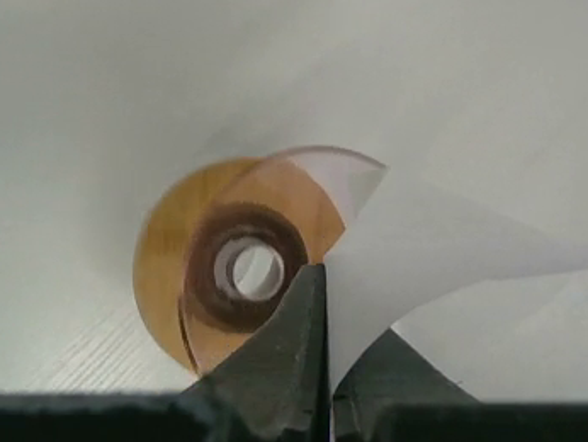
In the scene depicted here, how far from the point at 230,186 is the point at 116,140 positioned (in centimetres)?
15.3

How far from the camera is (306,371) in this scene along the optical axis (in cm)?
8.6

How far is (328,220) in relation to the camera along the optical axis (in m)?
0.37

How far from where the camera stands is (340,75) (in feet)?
1.74

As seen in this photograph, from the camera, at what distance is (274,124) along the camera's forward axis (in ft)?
1.68

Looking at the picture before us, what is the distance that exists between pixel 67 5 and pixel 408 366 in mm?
439

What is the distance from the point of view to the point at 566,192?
24.29 inches

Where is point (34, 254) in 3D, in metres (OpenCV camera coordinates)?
(-0.173, 0.022, 0.454)

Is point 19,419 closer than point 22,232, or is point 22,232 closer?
point 19,419

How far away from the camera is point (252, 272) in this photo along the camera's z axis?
351mm

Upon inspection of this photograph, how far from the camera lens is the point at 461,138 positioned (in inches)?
22.57

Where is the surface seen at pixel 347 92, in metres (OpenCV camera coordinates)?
(0.044, -0.104, 0.534)

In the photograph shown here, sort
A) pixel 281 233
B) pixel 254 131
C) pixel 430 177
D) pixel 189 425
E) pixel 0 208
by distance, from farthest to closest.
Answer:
1. pixel 430 177
2. pixel 254 131
3. pixel 0 208
4. pixel 281 233
5. pixel 189 425

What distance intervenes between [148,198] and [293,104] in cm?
13.2

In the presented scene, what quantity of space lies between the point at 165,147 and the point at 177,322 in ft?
0.58

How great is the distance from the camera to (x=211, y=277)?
345mm

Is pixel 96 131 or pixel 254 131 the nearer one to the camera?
pixel 96 131

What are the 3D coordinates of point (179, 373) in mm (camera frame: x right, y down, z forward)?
(-83, 110, 491)

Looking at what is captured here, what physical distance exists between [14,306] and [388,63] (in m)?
0.34

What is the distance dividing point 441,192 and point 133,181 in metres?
0.26

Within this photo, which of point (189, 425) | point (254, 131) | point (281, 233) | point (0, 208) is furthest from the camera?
point (254, 131)

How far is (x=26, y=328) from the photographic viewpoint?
0.45 meters

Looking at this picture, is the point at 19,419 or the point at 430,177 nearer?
the point at 19,419
